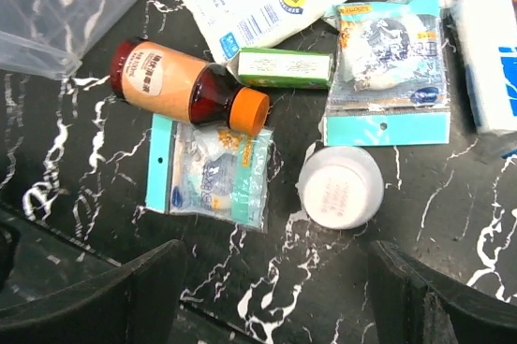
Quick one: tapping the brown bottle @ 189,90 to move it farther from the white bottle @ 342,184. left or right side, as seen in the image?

right

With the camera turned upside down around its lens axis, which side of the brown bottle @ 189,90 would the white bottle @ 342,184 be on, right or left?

left

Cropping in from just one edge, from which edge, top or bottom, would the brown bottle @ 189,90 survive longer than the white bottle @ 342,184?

bottom

